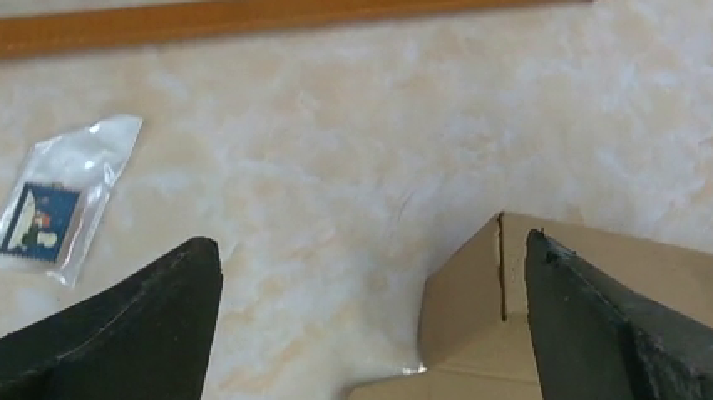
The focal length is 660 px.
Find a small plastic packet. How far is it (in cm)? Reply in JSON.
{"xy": [46, 226], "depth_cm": 32.3}
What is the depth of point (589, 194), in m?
0.421
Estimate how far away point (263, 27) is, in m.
0.380
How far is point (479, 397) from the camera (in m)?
0.355
